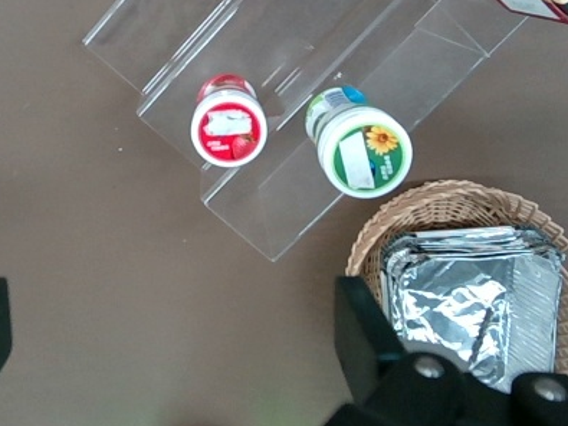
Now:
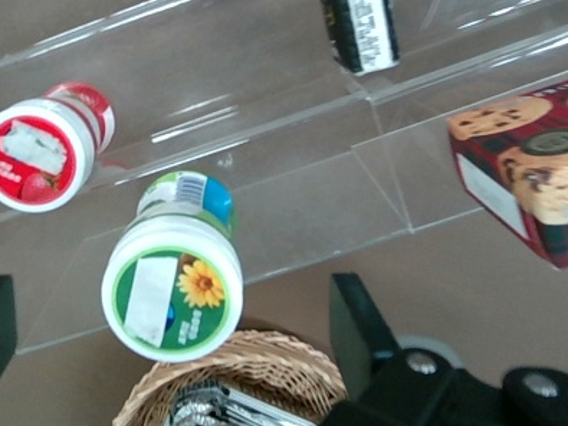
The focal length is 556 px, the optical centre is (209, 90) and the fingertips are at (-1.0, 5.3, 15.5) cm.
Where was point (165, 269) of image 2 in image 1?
[357, 141]
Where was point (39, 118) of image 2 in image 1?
[222, 103]
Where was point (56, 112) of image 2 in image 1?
[229, 94]
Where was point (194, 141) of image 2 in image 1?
[314, 74]
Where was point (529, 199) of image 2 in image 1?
out of view
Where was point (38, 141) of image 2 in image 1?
[228, 118]
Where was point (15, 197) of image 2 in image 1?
[231, 159]
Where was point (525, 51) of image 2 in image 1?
out of view
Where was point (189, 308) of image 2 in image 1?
[380, 157]
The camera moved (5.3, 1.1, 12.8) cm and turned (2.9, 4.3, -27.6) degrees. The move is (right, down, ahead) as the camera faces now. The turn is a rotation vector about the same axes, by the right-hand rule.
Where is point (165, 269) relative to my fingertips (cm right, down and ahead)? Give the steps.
In image 1: (357, 141)
Lens distortion: small
Corrected for the turn = (357, 141) rotated by (-2.9, -4.3, 27.6) degrees = (269, 220)
Shift in x = 269 − 165 = 104 px
Pixels from centre = 269 − 209 = 60 px
Depth = (focal length × move right − pixels from centre × move ahead) / shift = (556 × 5.3 − 60 × 12.8) / 104 = (2946.8 − 768) / 104 = 2178.8 / 104 = 21.0 cm
Right of the camera = (x − centre x) × depth / focal length = (165 − 209) × 21.0 / 556 = -1.7 cm
Down from the camera = (y − centre y) × depth / focal length = (269 − 90) × 21.0 / 556 = 6.8 cm
From the fingertips = (right, down, depth) − fingertips = (-1.7, 6.8, 21.0) − (-1.0, 5.3, 15.5) = (-0.7, 1.5, 5.5) cm
Between the fingers? no
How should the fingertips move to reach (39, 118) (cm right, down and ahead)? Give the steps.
In image 1: (222, 103)
Lens distortion: small
Corrected for the turn = (222, 103) rotated by (-2.9, -4.3, 27.6) degrees = (168, 125)
Shift in x = 168 − 39 = 129 px
Pixels from centre = 168 − 209 = -41 px
Depth = (focal length × move right − pixels from centre × move ahead) / shift = (556 × 5.3 − (-41) × 12.8) / 129 = (2946.8 − (-524.8)) / 129 = 3471.6 / 129 = 26.9 cm
Right of the camera = (x − centre x) × depth / focal length = (39 − 209) × 26.9 / 556 = -8.2 cm
Down from the camera = (y − centre y) × depth / focal length = (118 − 90) × 26.9 / 556 = 1.4 cm
From the fingertips = (right, down, depth) − fingertips = (-8.2, 1.4, 26.9) − (-1.0, 5.3, 15.5) = (-7.2, -3.9, 11.4) cm
Between the fingers? no
